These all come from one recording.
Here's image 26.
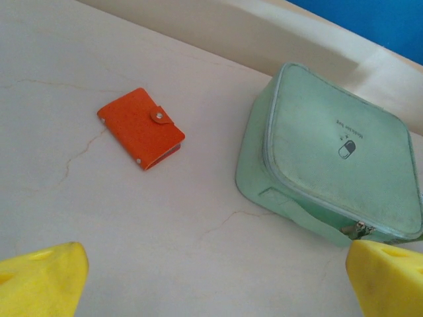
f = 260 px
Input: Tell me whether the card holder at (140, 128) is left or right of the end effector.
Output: left
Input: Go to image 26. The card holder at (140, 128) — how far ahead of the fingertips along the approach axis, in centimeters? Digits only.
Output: 26.1
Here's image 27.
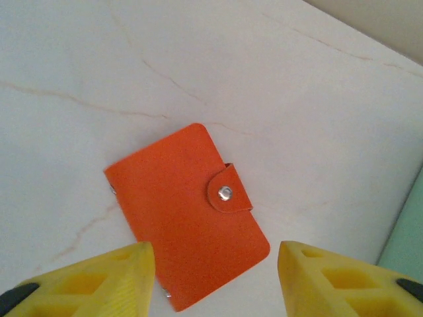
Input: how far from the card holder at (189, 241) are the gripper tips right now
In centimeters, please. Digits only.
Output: 7.4
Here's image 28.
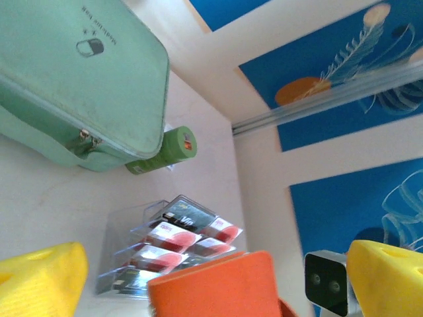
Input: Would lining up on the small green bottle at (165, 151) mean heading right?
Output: No
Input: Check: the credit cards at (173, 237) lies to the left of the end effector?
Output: Yes
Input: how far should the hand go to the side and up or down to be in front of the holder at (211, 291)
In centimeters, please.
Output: 0.2 to the left / 5.5 down
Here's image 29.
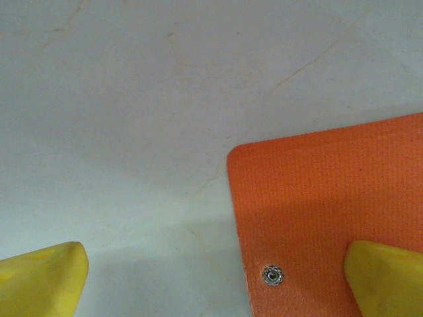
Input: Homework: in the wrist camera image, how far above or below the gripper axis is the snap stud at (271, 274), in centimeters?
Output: 1.3 down
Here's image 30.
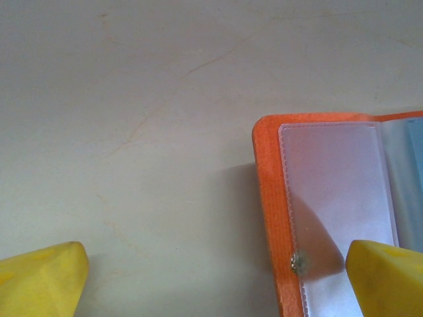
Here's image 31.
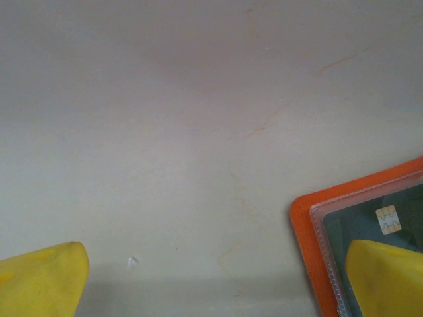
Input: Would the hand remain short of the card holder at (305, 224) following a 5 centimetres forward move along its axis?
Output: No
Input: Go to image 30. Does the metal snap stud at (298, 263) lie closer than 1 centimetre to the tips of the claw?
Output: No
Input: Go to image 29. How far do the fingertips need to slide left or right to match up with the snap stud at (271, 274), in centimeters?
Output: 2.2 to the right
